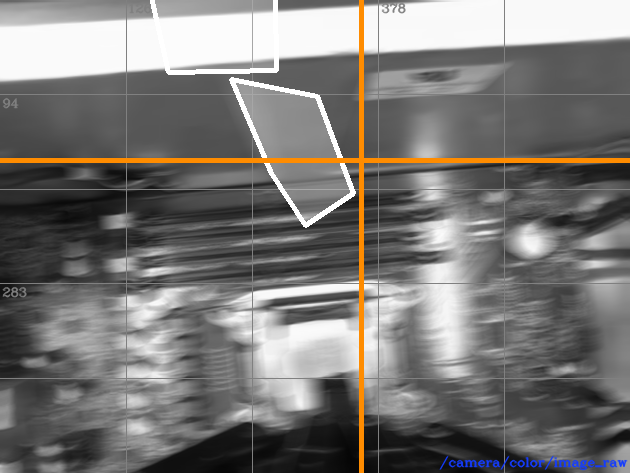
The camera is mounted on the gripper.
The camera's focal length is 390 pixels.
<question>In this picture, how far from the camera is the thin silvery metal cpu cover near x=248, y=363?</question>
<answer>7.5 inches</answer>
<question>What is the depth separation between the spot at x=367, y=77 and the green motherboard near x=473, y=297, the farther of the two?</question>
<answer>4.6 inches</answer>
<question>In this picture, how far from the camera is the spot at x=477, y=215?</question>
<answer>8.0 inches</answer>
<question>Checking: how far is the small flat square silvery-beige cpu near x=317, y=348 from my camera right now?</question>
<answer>7.4 inches</answer>
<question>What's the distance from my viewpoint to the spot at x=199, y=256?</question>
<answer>7.6 inches</answer>
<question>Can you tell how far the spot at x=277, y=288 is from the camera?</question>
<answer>7.7 inches</answer>
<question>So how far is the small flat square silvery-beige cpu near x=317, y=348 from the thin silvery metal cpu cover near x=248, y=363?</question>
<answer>1.4 inches</answer>
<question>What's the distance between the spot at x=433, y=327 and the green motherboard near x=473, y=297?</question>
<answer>1.0 inches</answer>
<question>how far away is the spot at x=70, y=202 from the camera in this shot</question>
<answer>7.6 inches</answer>
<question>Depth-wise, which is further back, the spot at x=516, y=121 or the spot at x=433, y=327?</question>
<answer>The spot at x=433, y=327</answer>
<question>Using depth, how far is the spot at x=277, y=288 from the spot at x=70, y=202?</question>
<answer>4.4 inches</answer>
